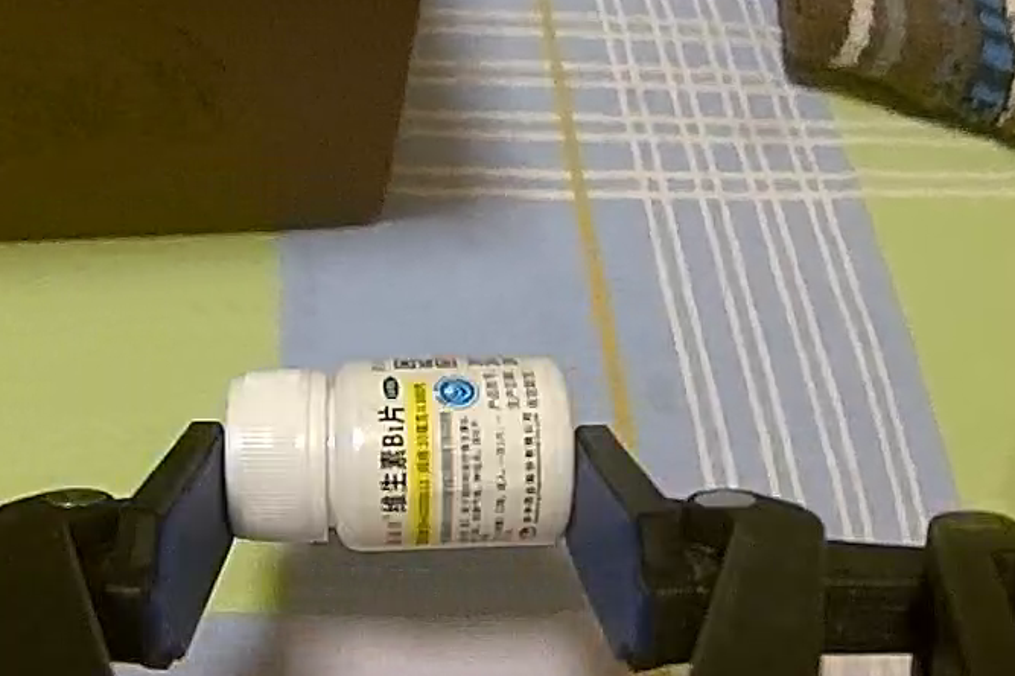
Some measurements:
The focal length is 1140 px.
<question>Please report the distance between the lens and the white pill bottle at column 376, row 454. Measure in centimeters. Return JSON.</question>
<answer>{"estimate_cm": 14.0}</answer>
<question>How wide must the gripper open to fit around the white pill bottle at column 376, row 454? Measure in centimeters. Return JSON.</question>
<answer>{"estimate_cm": 2.5}</answer>
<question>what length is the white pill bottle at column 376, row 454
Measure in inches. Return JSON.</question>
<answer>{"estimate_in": 1.7}</answer>
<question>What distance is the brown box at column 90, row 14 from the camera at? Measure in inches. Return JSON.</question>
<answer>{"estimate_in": 7.3}</answer>
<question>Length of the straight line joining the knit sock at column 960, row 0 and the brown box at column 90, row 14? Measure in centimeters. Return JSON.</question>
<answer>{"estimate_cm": 23.3}</answer>
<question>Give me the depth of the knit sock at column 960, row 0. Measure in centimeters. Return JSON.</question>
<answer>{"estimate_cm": 28.8}</answer>
